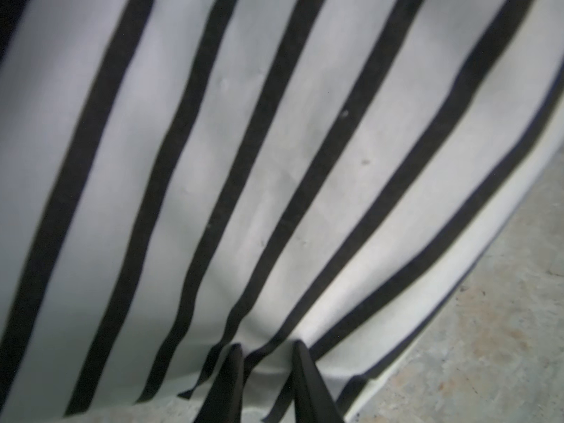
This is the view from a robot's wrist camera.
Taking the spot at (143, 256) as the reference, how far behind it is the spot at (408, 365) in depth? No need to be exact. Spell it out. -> Fifty-six millimetres
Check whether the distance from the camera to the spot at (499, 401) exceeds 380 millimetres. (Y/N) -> N
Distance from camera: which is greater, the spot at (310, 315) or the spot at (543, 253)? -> The spot at (543, 253)
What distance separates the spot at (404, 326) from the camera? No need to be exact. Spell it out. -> One hundred one millimetres
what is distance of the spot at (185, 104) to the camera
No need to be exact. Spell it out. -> Fifty-nine millimetres
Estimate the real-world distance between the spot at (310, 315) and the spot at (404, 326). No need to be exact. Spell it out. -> Forty-two millimetres
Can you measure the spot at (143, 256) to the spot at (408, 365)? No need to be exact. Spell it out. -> One hundred thirty-seven millimetres
